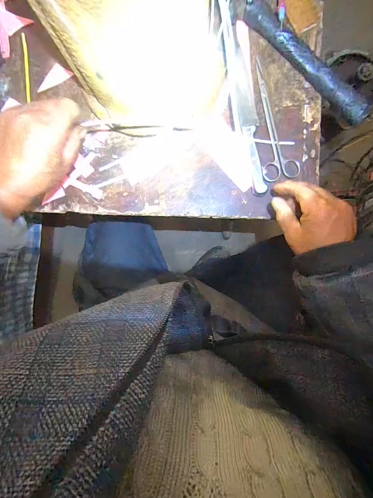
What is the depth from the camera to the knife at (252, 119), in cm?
39.8
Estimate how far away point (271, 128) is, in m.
0.40
